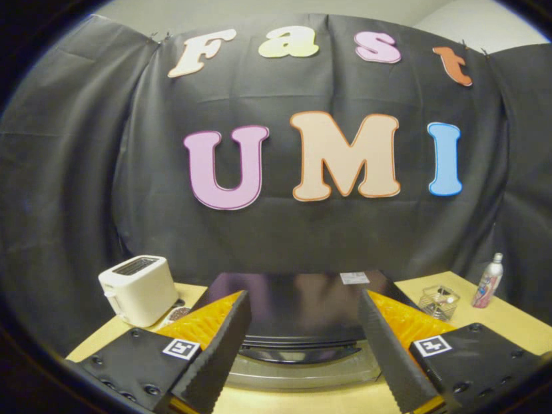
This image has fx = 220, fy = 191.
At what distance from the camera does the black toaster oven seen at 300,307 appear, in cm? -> about 29 centimeters
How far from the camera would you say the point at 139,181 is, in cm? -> about 75 centimeters
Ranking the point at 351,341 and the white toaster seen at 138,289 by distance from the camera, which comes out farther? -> the white toaster seen at 138,289
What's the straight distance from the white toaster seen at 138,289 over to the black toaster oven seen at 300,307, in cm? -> about 40 centimeters
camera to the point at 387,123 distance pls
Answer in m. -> about 0.63 meters
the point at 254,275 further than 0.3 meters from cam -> yes
